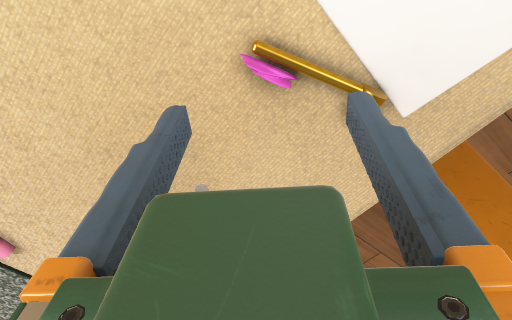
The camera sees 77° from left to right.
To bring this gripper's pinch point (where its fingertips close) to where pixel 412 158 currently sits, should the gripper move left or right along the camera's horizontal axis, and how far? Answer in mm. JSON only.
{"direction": "right", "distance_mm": 46}

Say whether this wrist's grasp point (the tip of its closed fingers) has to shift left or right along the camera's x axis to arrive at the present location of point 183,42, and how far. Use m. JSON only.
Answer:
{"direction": "left", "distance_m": 0.052}

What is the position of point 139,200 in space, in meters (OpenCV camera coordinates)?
(-0.038, 0.013, 0.106)

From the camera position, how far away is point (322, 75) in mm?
207

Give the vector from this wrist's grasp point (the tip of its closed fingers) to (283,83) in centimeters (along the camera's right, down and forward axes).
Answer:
(1.2, -2.4, 3.7)

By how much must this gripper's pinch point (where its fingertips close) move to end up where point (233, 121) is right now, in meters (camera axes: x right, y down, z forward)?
(-0.022, -0.005, 0.072)

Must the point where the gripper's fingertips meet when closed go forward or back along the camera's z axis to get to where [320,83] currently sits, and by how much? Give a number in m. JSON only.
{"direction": "forward", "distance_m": 0.054}

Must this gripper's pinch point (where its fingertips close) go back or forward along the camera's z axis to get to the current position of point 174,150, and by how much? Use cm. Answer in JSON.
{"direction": "back", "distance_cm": 2.3}

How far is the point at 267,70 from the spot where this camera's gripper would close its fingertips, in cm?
4.6

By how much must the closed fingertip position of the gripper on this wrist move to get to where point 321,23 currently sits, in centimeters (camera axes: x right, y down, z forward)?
(3.5, -6.0, 3.2)

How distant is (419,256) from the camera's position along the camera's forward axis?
8.4 centimetres

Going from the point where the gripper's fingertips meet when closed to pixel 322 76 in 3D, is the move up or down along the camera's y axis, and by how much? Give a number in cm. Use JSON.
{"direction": "up", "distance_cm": 3.0}

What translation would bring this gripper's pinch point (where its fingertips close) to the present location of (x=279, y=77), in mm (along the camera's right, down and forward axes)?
(9, -28, 37)

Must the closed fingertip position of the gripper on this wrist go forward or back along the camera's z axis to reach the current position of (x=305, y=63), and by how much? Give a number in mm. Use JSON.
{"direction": "forward", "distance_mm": 36}

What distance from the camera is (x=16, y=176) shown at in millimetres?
274

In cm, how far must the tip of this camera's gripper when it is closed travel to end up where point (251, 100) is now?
6.5

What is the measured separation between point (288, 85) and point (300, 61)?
16 millimetres

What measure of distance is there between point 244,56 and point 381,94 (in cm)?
9.4

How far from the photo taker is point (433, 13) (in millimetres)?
192
